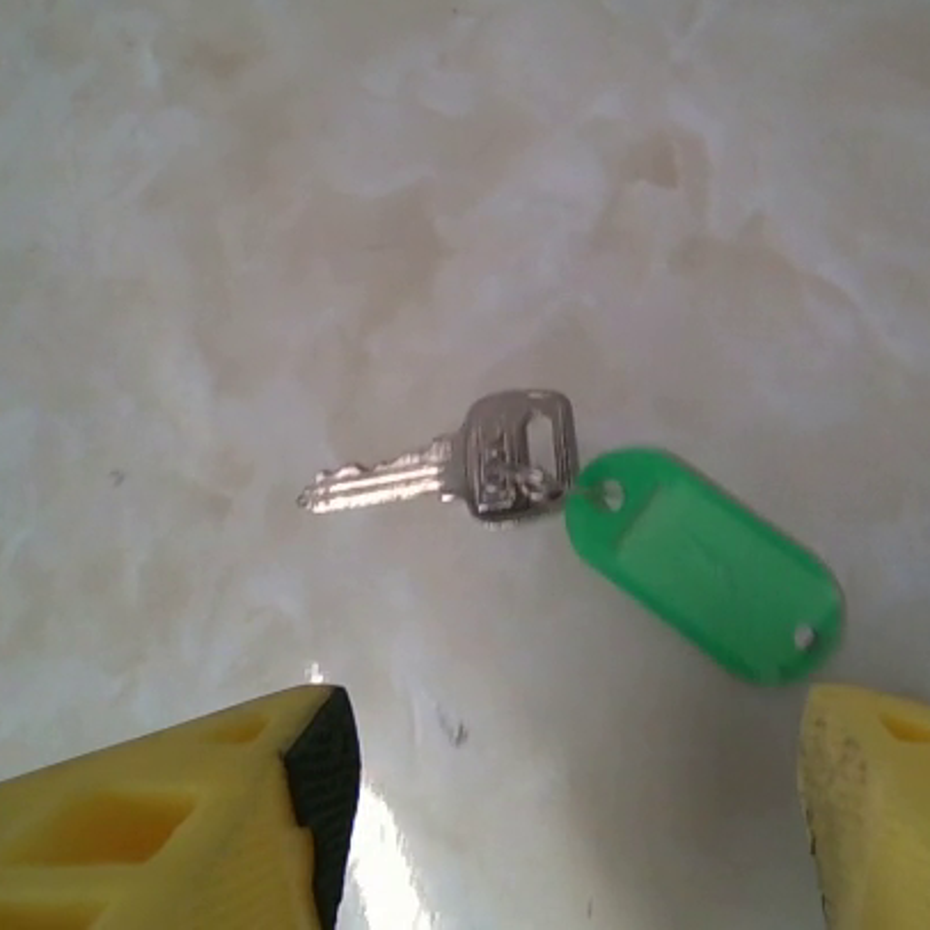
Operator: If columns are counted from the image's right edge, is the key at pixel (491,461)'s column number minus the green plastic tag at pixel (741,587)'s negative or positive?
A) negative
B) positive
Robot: B
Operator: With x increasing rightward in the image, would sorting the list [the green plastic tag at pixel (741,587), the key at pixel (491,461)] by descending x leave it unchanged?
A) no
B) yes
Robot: B
